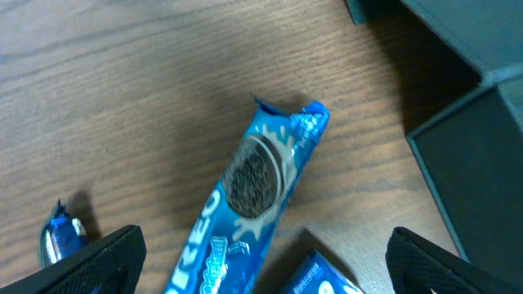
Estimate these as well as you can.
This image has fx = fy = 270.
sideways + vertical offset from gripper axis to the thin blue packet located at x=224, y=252 It's 2.0 centimetres to the left and 4.0 centimetres down.
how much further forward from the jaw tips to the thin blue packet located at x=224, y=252 The thin blue packet located at x=224, y=252: 3.2 centimetres.
